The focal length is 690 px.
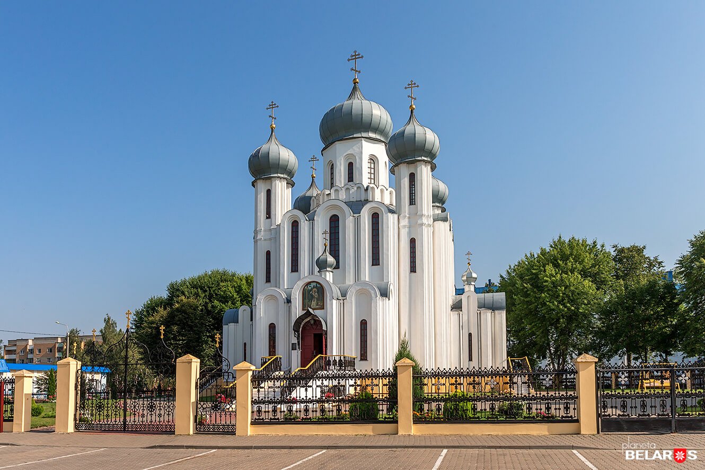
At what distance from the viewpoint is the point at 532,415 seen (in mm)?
15977

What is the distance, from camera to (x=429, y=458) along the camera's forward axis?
12.8 metres

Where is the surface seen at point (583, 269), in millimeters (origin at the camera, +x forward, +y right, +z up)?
(39438, 13188, -1994)

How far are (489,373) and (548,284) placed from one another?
74.4ft

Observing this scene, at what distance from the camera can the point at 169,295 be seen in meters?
49.8

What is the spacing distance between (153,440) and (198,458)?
2926mm

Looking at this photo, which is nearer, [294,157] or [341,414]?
[341,414]

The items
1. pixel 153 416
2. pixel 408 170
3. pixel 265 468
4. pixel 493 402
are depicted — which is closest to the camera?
pixel 265 468

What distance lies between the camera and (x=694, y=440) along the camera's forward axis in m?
13.8

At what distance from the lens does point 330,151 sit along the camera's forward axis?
35.9 metres

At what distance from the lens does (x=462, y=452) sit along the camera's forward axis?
13.5 meters

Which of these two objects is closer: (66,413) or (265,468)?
(265,468)

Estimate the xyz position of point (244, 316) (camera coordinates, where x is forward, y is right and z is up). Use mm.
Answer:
(35656, -5586, -4207)

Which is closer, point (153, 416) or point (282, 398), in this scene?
point (282, 398)

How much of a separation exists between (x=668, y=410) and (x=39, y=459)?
45.8ft

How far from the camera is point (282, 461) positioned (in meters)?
12.9

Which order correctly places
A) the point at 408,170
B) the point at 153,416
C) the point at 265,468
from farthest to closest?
the point at 408,170 > the point at 153,416 > the point at 265,468

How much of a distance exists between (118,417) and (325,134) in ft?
65.4

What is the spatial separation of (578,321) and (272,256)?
16719mm

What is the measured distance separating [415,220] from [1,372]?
19.6 meters

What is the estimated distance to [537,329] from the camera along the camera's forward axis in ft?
125

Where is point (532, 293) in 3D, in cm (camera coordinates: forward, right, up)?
(3825, 998, -322)

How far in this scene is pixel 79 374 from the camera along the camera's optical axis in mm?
18875
